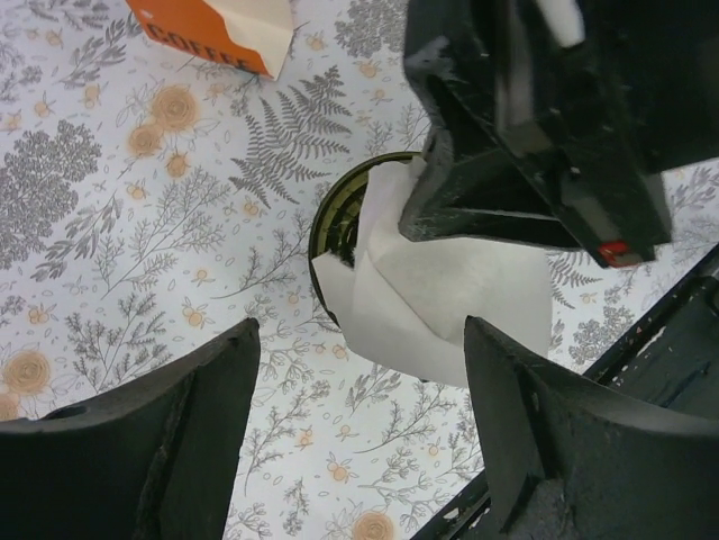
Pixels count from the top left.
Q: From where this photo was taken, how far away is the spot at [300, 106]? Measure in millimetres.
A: 435
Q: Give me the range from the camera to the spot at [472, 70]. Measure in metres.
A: 0.086
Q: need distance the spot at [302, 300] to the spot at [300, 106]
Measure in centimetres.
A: 19.2
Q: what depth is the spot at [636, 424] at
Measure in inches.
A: 2.4
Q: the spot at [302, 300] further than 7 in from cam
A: Yes.
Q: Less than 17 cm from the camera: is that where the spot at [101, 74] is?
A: No.
